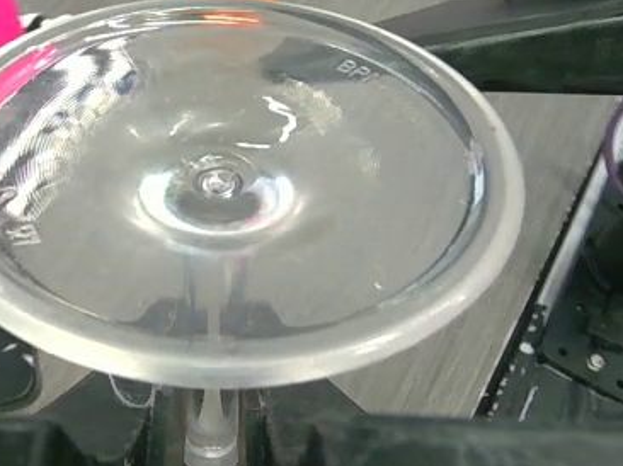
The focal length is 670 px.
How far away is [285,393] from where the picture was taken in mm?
90

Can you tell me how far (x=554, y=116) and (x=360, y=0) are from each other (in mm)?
203

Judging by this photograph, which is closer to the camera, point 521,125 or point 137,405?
point 137,405

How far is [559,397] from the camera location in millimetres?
467

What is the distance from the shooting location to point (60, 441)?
3.9 cm

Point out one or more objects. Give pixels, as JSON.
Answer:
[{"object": "glass", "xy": [215, 189]}]

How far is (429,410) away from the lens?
447mm

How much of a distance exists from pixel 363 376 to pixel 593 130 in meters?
0.31

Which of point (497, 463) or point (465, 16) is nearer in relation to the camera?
point (497, 463)

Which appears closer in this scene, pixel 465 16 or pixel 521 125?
pixel 465 16

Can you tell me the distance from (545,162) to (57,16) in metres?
0.44

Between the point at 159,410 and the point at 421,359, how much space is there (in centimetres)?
39.6

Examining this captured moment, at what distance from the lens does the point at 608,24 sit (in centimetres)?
12.5

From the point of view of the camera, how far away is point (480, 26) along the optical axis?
130mm

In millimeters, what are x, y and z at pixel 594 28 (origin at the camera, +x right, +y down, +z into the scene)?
(50, -36, 125)

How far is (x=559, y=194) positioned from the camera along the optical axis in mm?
554

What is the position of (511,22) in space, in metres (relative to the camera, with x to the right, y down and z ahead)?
(0.036, -0.039, 0.128)

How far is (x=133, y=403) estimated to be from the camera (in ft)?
0.27
